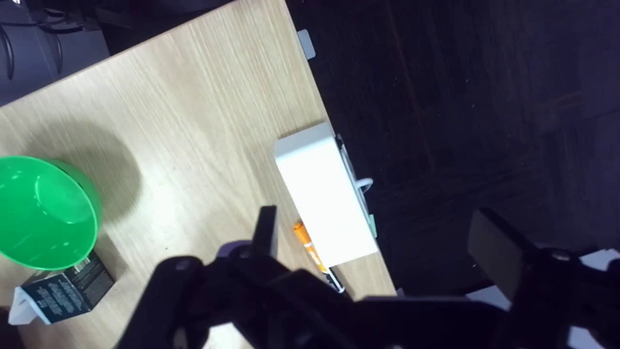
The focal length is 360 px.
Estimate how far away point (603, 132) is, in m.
1.22
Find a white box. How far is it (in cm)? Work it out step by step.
Location: (324, 196)
Edge pixels: (298, 132), (353, 259)
Span in pixels = √((353 - 298)² + (259 - 132)²) = 138 px
Physical span ≈ 17.8 cm
Distance from the camera = focal length · physical span / span in pixels = 360 · 17.8 / 138 = 46.4 cm
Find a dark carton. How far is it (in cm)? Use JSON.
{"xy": [70, 291], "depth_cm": 48.4}
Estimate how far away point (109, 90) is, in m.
0.45
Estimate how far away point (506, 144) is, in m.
1.23
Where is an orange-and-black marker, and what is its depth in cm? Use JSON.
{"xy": [312, 249], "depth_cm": 50.5}
